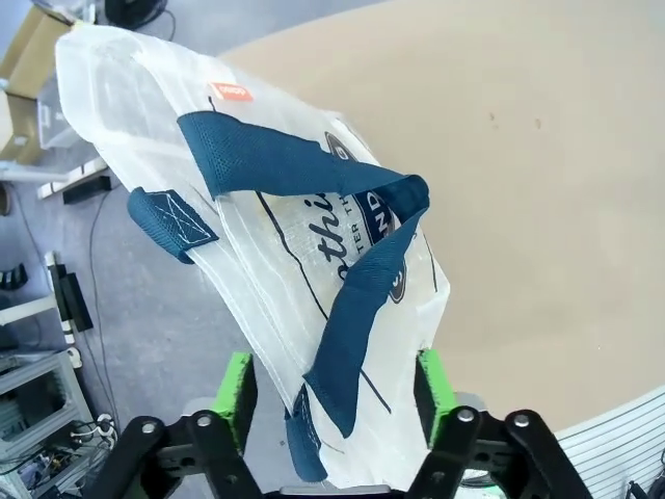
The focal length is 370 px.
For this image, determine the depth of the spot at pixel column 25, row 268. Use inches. 64.1
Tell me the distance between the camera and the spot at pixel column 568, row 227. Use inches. 15.3
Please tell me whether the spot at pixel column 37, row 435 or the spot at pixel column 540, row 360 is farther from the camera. spot at pixel column 37, row 435
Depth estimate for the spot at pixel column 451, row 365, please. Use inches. 17.3
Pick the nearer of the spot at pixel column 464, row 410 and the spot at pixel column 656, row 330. spot at pixel column 464, row 410
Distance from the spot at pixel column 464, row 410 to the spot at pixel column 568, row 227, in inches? 15.1
